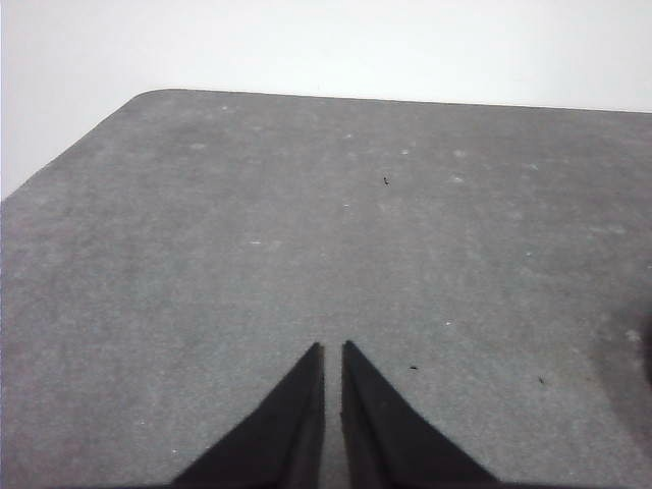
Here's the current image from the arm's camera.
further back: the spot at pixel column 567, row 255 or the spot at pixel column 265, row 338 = the spot at pixel column 567, row 255
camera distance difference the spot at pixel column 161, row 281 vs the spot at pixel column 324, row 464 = 11cm
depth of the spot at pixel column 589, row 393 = 26cm
